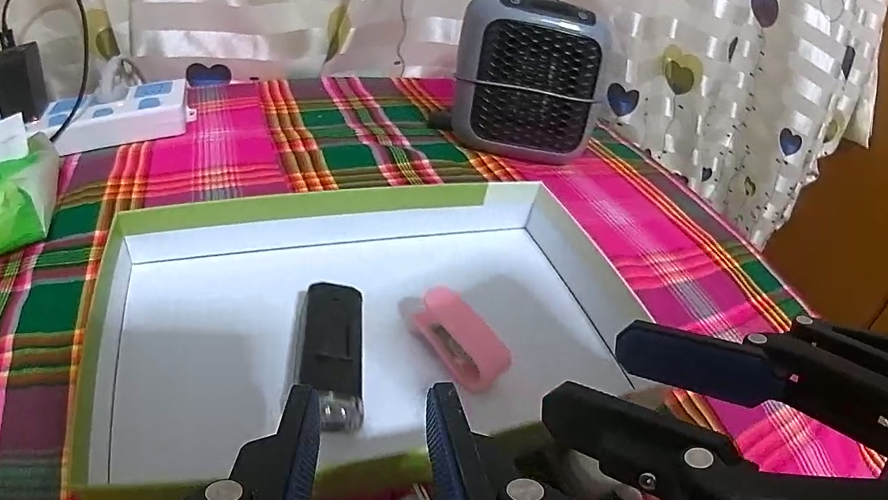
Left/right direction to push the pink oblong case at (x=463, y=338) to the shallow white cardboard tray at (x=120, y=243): left.
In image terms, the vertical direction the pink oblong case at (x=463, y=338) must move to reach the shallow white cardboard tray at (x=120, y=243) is up.
